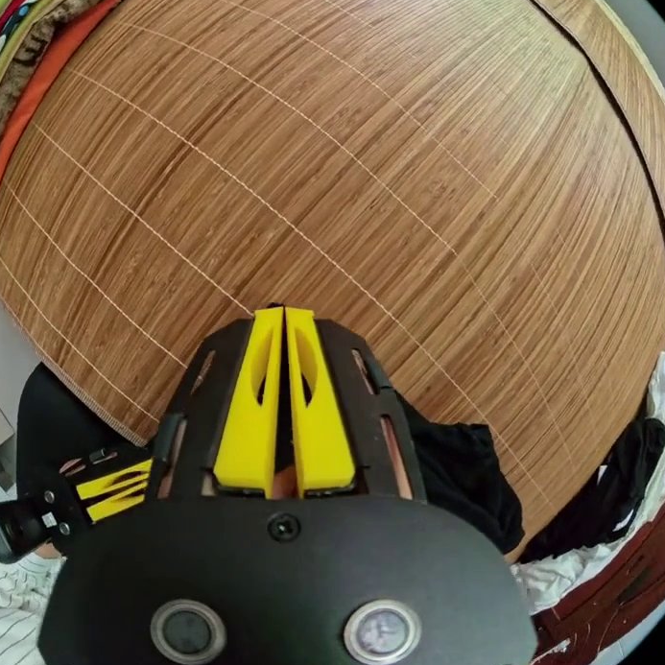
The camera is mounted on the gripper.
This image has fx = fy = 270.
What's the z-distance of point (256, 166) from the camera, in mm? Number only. 159
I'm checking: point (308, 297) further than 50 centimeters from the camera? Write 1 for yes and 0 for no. 0
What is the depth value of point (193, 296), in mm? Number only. 177
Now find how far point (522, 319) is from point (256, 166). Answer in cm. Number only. 25.2
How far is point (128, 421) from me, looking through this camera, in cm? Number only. 19.8
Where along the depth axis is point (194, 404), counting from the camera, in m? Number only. 0.070
